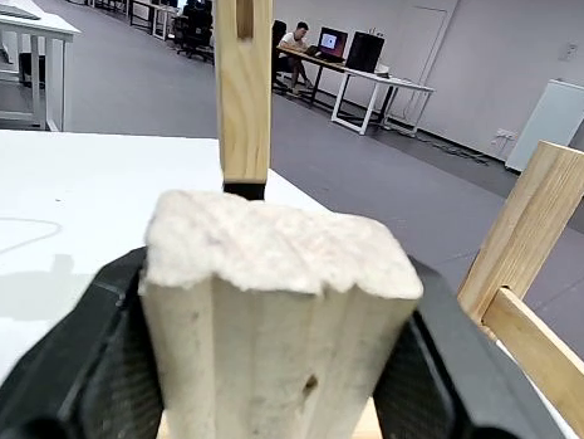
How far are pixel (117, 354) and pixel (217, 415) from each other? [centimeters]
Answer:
Approximately 2.8 centimeters
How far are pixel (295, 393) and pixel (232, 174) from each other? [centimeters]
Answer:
Approximately 9.0 centimeters
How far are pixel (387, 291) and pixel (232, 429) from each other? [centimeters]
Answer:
Approximately 4.4 centimeters
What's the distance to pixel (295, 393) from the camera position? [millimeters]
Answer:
Approximately 72 millimeters
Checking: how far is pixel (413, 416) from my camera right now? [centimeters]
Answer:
Approximately 6.5 centimeters
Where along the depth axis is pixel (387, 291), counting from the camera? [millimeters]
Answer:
Approximately 64 millimeters
